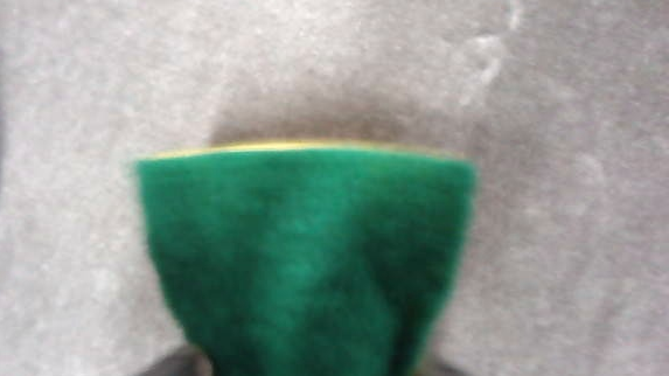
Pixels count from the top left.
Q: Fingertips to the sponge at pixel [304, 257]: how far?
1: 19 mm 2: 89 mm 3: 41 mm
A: 3
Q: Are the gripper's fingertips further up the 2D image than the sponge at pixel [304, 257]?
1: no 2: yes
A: 1
